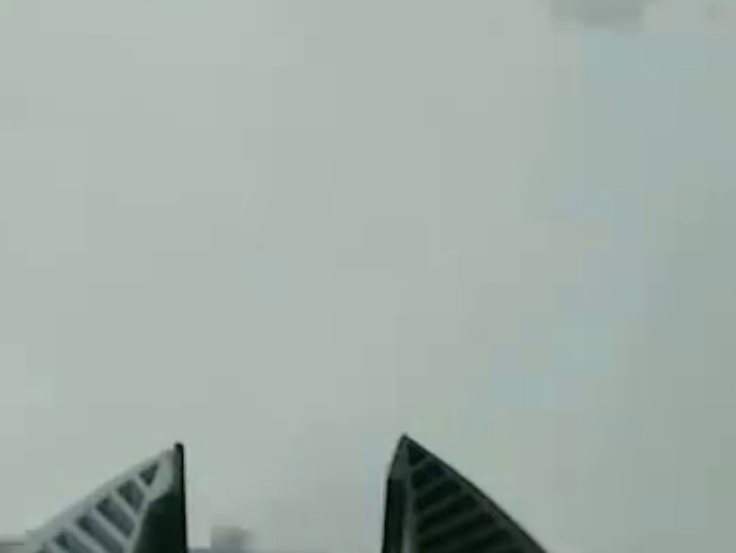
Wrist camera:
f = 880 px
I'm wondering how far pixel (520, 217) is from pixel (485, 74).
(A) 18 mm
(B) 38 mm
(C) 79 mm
C

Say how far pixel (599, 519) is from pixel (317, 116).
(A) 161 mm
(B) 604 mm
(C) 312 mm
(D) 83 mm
C

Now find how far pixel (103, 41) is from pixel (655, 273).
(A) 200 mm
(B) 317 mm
B

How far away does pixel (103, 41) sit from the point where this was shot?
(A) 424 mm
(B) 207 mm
A

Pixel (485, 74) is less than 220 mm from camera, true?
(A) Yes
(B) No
B

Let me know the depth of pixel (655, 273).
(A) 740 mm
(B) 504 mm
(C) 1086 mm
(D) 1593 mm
B

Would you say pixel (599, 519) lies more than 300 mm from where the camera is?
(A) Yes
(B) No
A

